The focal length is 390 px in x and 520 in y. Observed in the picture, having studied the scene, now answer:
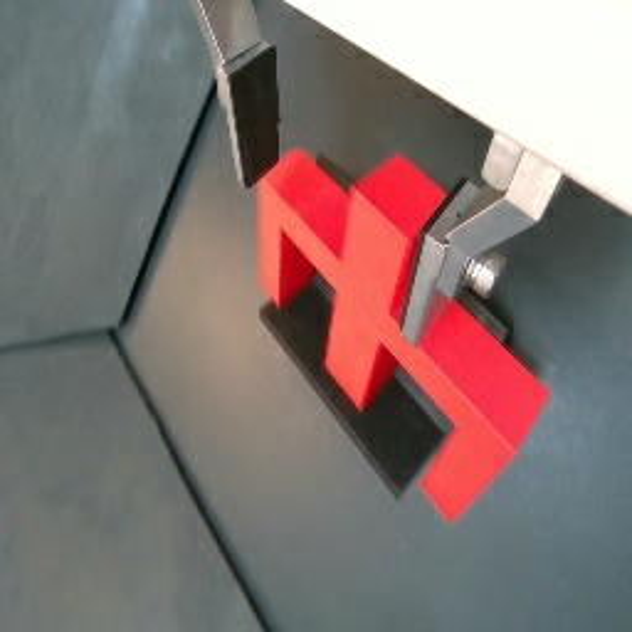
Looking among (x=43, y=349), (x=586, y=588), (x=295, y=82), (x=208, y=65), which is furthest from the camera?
(x=43, y=349)

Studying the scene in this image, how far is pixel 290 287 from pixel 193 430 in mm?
149

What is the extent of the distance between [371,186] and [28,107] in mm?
306

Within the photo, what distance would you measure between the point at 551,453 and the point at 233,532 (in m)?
0.229

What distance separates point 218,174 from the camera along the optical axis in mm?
320

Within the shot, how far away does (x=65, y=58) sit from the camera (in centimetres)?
29.8

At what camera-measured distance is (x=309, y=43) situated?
10.89 inches

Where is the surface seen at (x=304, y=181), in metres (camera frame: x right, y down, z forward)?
(-0.002, -0.054, 0.206)

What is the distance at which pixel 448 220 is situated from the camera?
10.5 cm

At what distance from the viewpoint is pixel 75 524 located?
308 mm

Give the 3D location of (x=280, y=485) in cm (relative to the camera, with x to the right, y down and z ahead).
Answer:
(-2.1, 9.4, 28.4)

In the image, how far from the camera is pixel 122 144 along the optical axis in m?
0.321

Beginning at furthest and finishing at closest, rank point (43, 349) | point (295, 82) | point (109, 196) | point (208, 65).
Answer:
point (43, 349), point (109, 196), point (208, 65), point (295, 82)

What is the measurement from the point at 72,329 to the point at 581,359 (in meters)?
0.408

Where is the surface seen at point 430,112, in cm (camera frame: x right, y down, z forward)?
(7.4, -9.2, 23.2)

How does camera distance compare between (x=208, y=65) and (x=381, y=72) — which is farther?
(x=208, y=65)

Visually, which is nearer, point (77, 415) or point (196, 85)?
point (196, 85)

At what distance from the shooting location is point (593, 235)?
0.625 feet

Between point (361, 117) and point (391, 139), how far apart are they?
2.5 centimetres

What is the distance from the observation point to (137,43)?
29.9 cm

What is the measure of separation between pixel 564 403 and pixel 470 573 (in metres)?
0.088

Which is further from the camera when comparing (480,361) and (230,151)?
(230,151)

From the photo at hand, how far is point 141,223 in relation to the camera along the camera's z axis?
0.344 meters
